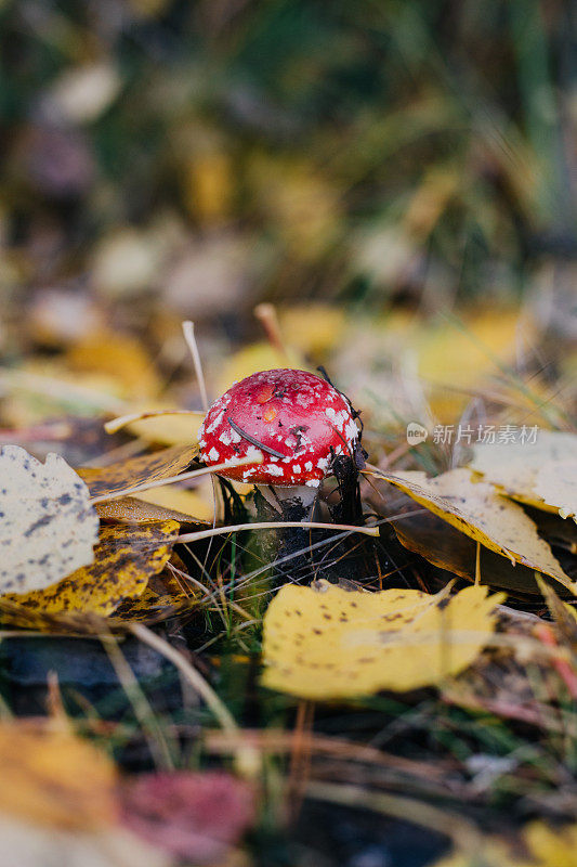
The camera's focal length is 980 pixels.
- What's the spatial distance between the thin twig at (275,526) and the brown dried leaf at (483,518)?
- 2.9 inches.
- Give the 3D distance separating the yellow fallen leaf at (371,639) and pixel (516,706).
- 1.6 inches.
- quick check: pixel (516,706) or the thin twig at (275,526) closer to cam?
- Pixel (516,706).
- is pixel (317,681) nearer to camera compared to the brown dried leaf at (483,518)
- Yes.
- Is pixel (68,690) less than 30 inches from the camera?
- Yes.
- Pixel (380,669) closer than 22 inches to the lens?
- Yes.
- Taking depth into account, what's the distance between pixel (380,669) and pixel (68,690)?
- 3.4 inches.
